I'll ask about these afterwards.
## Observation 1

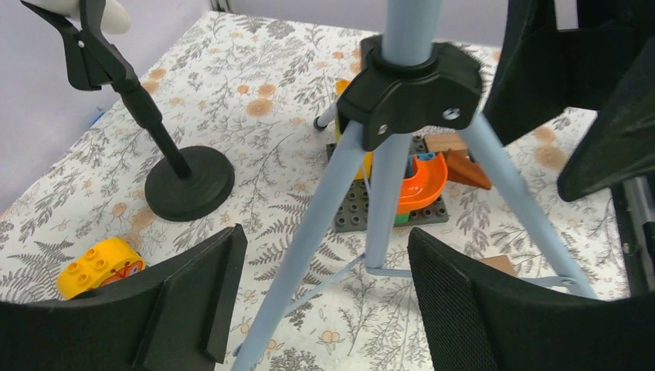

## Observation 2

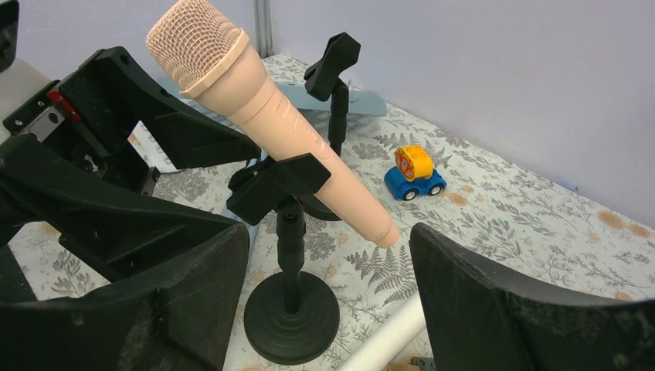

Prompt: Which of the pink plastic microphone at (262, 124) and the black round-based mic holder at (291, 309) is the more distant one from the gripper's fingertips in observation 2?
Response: black round-based mic holder

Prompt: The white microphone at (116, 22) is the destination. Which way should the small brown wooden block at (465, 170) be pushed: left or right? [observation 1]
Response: left

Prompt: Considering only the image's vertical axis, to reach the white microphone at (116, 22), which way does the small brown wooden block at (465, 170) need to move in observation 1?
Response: up

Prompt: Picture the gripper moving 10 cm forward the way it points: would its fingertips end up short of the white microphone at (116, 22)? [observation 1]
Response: yes

